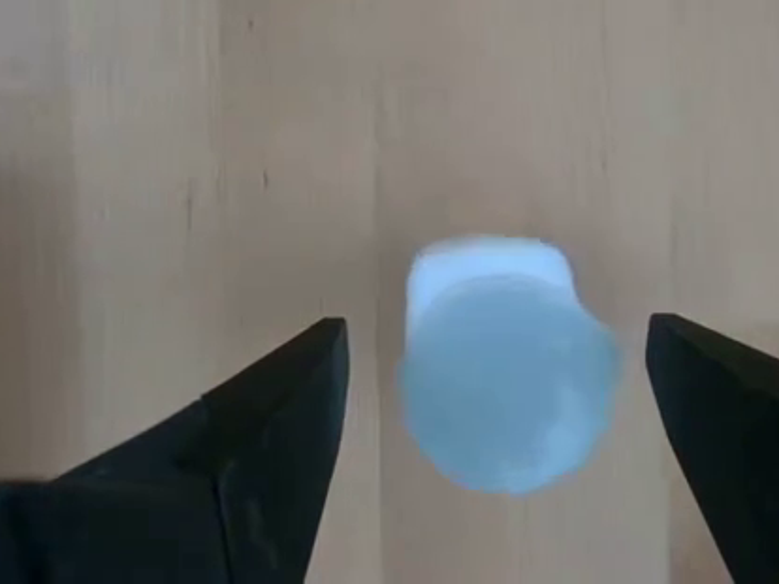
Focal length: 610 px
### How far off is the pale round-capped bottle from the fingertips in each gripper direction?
Left: 0.001 metres; down: 0.004 metres; back: 0.000 metres

